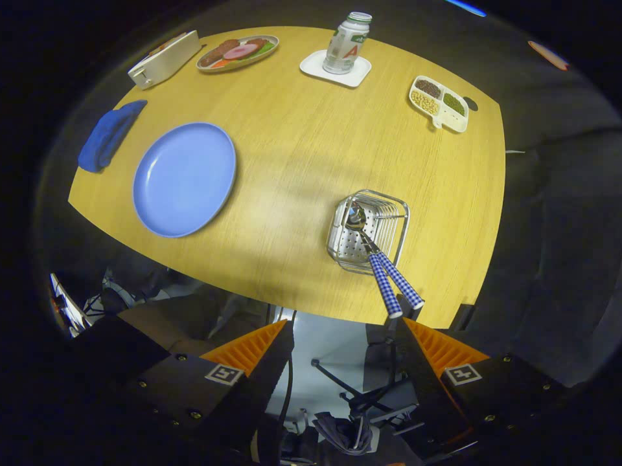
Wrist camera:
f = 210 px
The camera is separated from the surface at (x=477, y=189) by 33.4 centimeters.
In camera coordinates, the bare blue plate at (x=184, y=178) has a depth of 29.8 centimeters.
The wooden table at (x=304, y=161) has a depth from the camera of 31.4 centimeters.
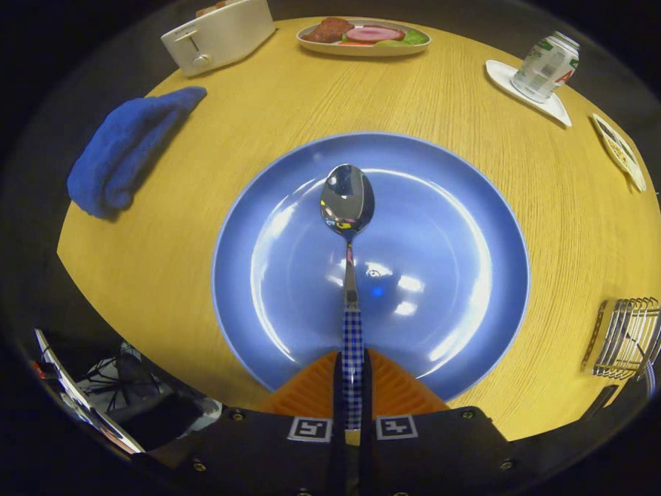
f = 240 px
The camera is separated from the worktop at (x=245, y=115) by 20.2 centimeters.
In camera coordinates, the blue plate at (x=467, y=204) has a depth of 15.1 centimeters.
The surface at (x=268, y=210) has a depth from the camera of 16.1 centimeters.
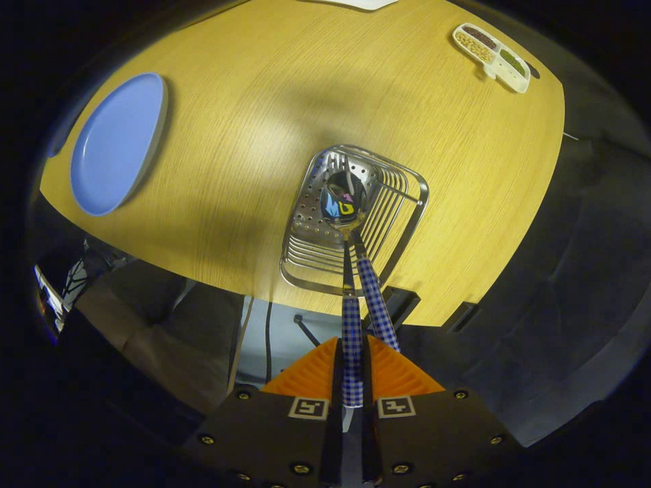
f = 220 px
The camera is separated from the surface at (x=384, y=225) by 24.6 centimeters.
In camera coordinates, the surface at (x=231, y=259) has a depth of 24.5 centimeters.
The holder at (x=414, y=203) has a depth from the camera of 23.5 centimeters.
